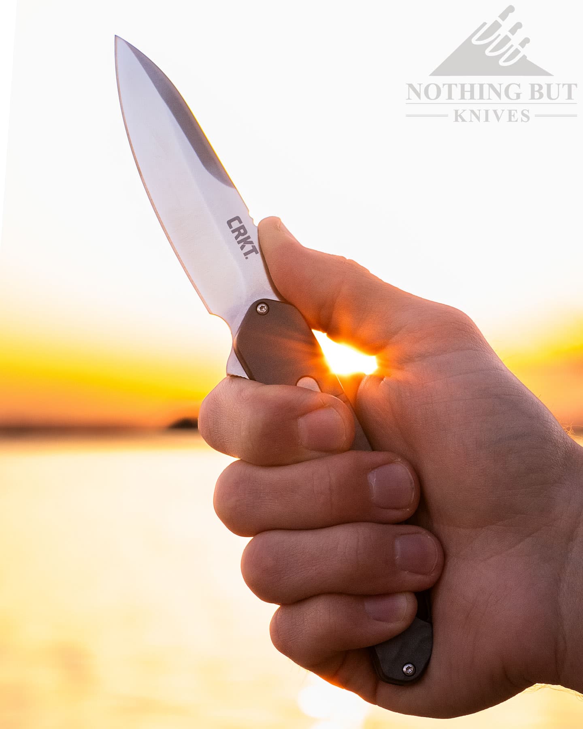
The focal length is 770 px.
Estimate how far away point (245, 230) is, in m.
0.228
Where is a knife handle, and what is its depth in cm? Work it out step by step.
Pixel: (294, 363)
Endpoints: (262, 299), (420, 675)
Span in pixels = √((420 − 262)² + (675 − 299)²) = 408 px
True span ≈ 11.7 cm
Depth = focal length × true span ÷ span in pixels = 770 × 11.7 ÷ 408 = 22.1 cm
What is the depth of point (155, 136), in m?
0.230
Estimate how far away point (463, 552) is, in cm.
22.4
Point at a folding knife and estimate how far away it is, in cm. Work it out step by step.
Pixel: (233, 277)
Endpoints: (120, 41), (426, 666)
Span in pixels = √((426 − 120)² + (666 − 41)²) = 696 px
True span ≈ 20.4 cm
Depth = focal length × true span ÷ span in pixels = 770 × 20.4 ÷ 696 = 22.6 cm
